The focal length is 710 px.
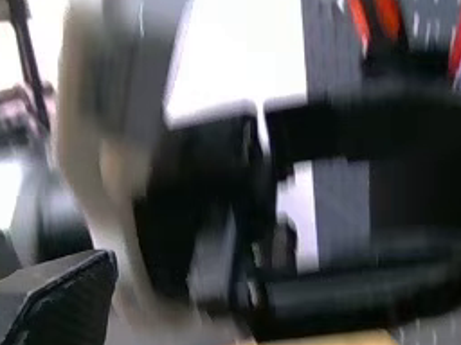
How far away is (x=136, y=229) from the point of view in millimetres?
200

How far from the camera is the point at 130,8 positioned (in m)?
0.161

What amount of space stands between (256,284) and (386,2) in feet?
0.682

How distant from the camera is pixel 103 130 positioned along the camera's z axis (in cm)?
17.5

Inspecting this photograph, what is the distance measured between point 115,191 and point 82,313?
3.99 inches

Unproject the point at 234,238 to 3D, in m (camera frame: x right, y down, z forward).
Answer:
(0.001, 0.018, 0.199)

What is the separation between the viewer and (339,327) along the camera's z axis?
17.8 cm

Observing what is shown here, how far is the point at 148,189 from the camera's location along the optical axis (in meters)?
0.195

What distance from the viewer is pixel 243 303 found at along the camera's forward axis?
0.183m

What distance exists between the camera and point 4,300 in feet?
0.257

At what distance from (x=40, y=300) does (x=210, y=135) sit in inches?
5.13

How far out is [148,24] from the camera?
16.2cm

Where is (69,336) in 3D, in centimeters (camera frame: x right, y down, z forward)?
(-1.9, 1.9, 8.5)

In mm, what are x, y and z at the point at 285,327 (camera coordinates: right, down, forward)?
(14, 40, 180)

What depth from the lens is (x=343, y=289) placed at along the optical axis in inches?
6.94

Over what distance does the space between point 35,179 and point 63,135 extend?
0.088m
